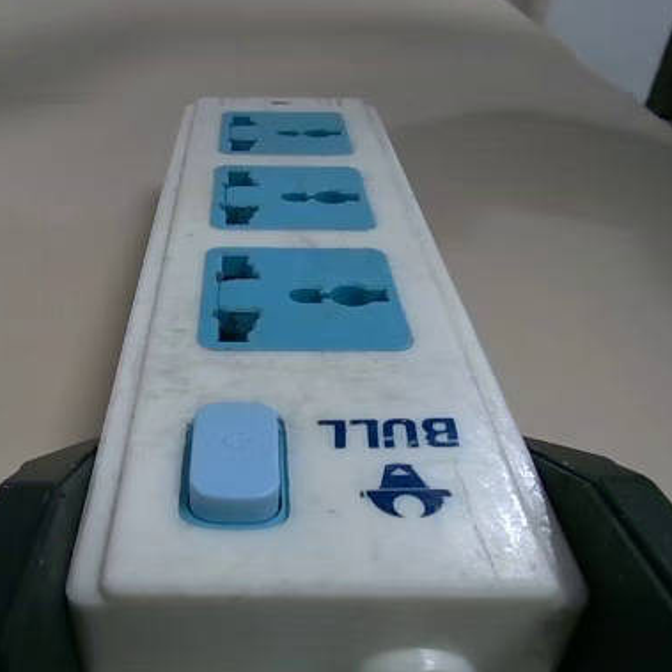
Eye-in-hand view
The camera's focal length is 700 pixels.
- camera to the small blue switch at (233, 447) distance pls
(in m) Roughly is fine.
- About 0.08 m.
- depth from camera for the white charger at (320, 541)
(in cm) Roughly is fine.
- It's roughly 8 cm from the lens.
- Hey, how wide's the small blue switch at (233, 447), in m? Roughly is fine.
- Probably around 0.01 m.
